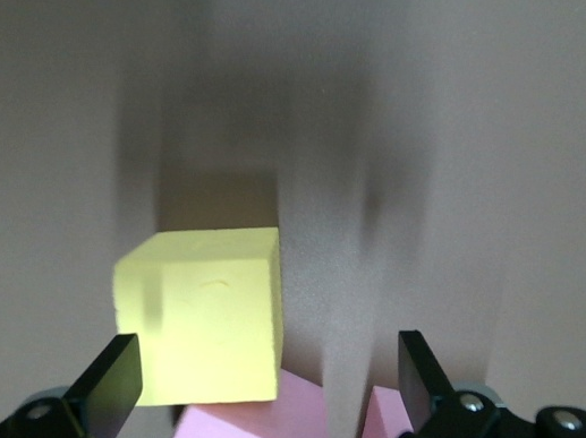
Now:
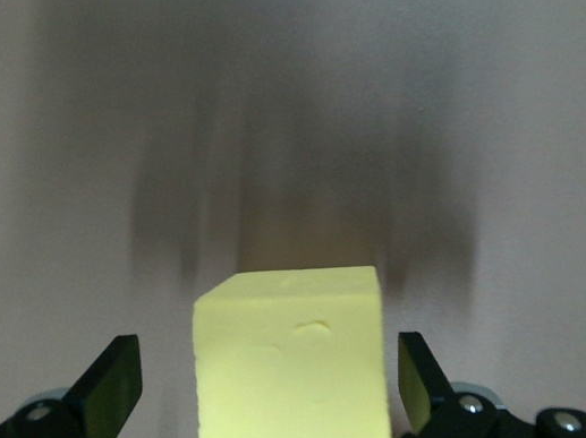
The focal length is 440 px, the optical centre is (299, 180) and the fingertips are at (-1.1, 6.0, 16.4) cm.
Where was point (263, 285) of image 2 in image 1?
[177, 248]
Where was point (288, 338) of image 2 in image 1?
[194, 294]
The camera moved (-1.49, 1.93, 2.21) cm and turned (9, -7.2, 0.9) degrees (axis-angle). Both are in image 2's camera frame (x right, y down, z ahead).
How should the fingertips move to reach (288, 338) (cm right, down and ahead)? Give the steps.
Match in image 1: (194, 294)
Lens distortion: small
Without the rotation = (194, 294) rotated by (-9, 7.2, -0.9) degrees = (249, 369)
Parallax in x = 249 - 288 = -39 px
Pixels from centre = 249 - 299 = -50 px
Depth = (focal length * move right - pixels from centre * move ahead) / parallax = (440 * (-1.49) - (-50) * 2.21) / (-39) = (-655.6 - (-110.5)) / (-39) = -545.1 / (-39) = 14.0 cm
Right of the camera = (x - centre x) * depth / focal length = (288 - 299) * 14.0 / 440 = -0.3 cm
Down from the camera = (y - centre y) * depth / focal length = (338 - 180) * 14.0 / 440 = 5.0 cm
Offset = (right, down, depth) - fingertips = (-0.3, 5.0, 14.0) - (-1.1, 6.0, 16.4) = (0.8, -1.0, -2.4) cm
Would closing now pinch that exact spot? maybe
